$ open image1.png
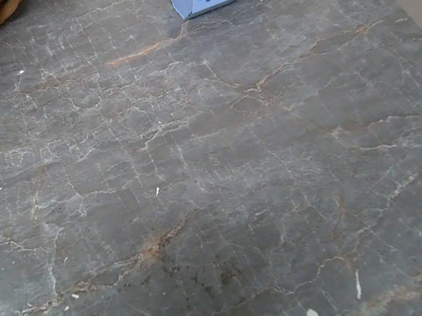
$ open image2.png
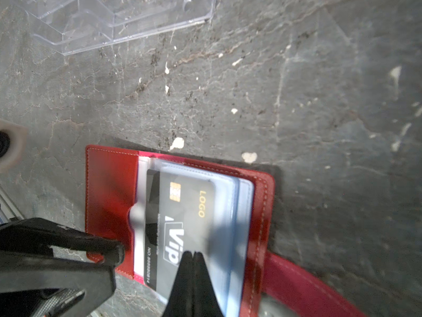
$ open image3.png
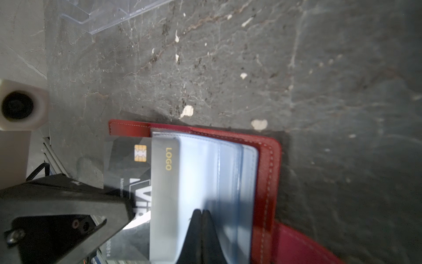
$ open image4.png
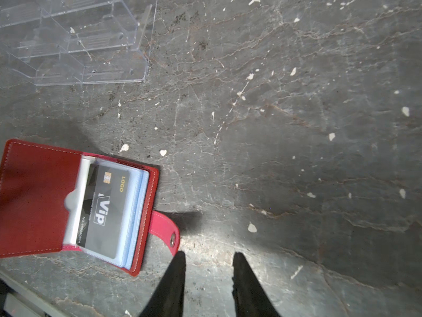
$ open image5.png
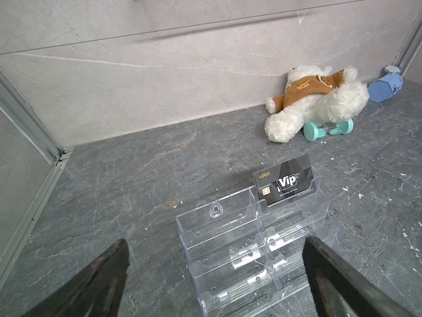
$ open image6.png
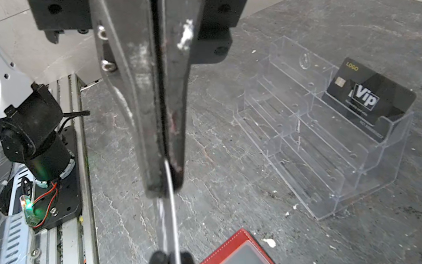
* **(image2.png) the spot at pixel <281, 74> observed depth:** 10 cm
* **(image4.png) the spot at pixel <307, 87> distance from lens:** 15 cm
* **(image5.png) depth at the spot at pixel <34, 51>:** 39 cm
